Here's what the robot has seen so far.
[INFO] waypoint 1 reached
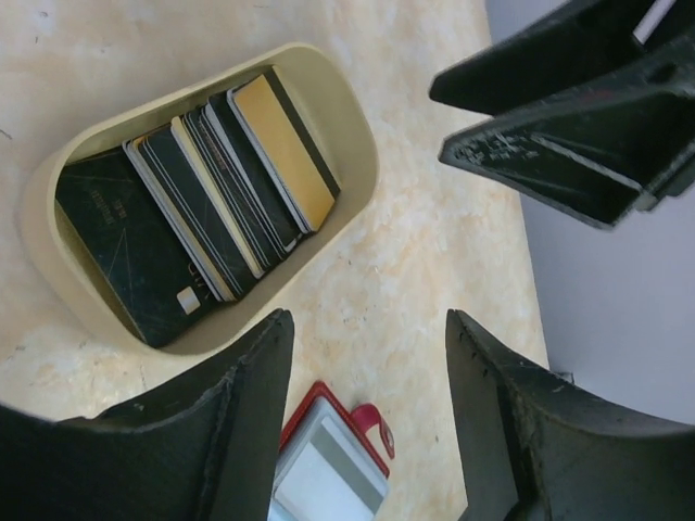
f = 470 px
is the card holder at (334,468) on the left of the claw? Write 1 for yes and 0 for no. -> 1
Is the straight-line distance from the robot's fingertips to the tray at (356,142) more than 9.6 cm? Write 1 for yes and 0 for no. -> 1
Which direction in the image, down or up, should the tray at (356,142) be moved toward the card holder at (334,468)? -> down
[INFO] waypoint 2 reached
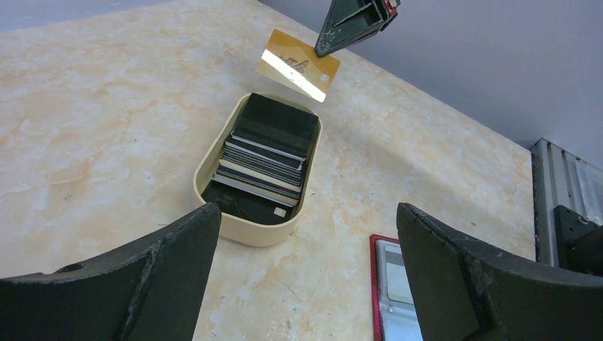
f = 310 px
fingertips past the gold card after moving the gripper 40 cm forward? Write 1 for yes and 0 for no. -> 1
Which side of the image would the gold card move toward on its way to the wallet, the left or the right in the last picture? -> right
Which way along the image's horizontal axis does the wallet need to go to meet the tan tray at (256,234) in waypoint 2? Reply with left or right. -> left
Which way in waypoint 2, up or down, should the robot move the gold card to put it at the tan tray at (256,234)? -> down
